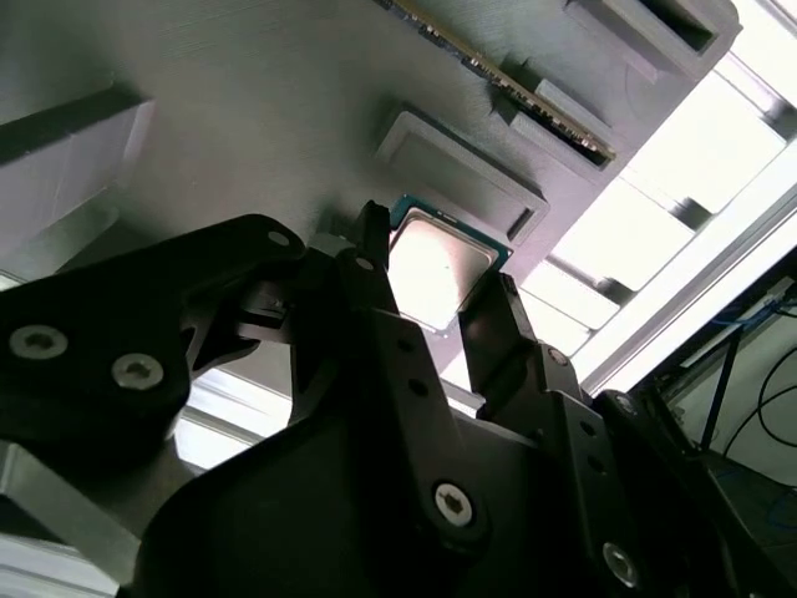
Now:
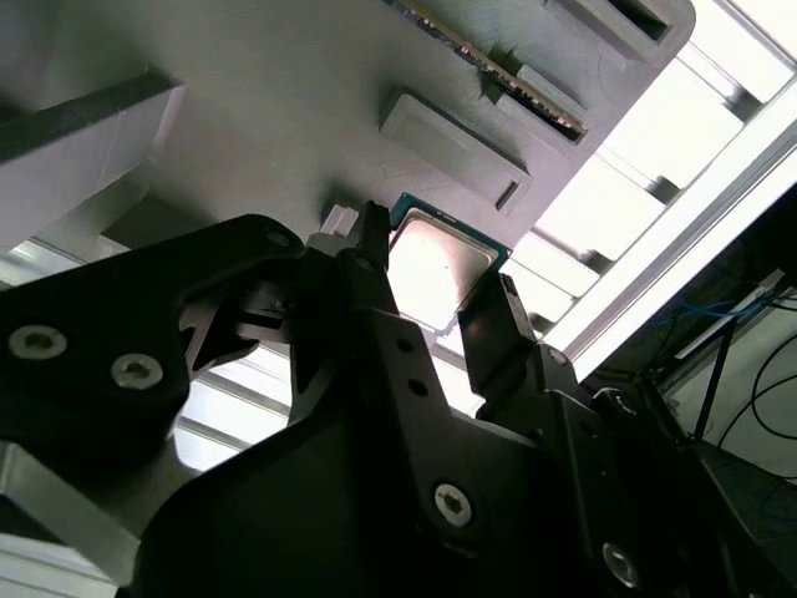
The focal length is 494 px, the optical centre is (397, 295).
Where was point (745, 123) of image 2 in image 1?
[788, 142]
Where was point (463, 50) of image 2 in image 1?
[473, 62]
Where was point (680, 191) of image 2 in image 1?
[711, 215]
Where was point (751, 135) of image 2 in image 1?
[792, 154]
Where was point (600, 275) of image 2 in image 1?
[620, 307]
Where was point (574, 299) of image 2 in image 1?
[591, 332]
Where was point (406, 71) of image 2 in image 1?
[406, 84]
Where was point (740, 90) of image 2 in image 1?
[782, 104]
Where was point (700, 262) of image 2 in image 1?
[731, 292]
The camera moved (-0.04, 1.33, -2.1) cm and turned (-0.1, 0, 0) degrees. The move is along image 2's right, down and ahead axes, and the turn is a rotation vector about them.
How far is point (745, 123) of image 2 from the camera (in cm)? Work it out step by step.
Same point in image 1: (788, 142)
Lens distortion: small
With the camera's turn undone = (788, 142) rotated by (0.1, 0, 0) degrees = (788, 141)
Disparity in x = 788 - 745 = 43 px
Pixels from centre = 788 - 397 = 391 px
Depth = (focal length * move right - pixels from centre * move ahead) / disparity = (494 * (-0.04) - 391 * (-2.1)) / 43 = (-19.76 - (-821.1)) / 43 = 801.34 / 43 = 18.6 cm
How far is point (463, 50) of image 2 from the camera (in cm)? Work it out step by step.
Same point in image 1: (473, 62)
Lens distortion: small
With the camera's turn undone = (473, 62) rotated by (0.1, 0, 0) degrees = (473, 61)
Disparity in y = 61 - 50 = 11 px
Pixels from centre = 61 - 295 = -234 px
Depth = (focal length * move down - pixels from centre * move ahead) / disparity = (494 * 1.33 - (-234) * (-2.1)) / 11 = (657.02 - 491.4) / 11 = 165.62 / 11 = 15.1 cm
